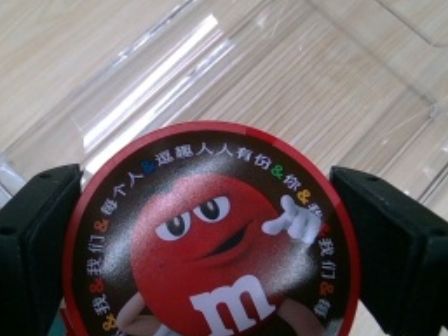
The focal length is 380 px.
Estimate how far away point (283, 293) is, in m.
0.071
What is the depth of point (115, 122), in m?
0.266
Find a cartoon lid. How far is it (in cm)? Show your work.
Pixel: (211, 258)
Opposite edges: (65, 258), (358, 262)
Size in the image = sqrt((358 - 65)^2 + (262 - 258)^2) = 293 px
Physical size ≈ 5.7 cm
Distance from the camera = focal length * physical size / size in the image = 380 * 5.7 / 293 = 7.4 cm
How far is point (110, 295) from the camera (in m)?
0.071
